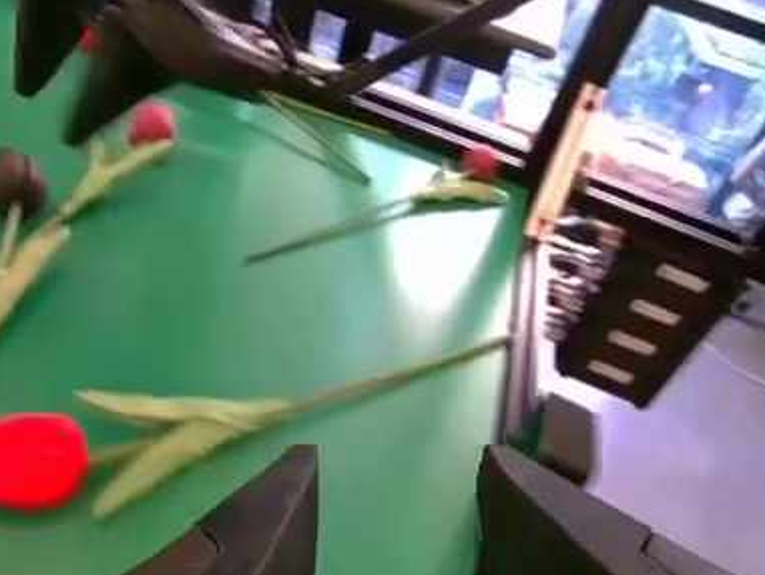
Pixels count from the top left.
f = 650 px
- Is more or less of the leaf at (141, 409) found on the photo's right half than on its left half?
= less
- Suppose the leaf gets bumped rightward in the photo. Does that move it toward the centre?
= yes
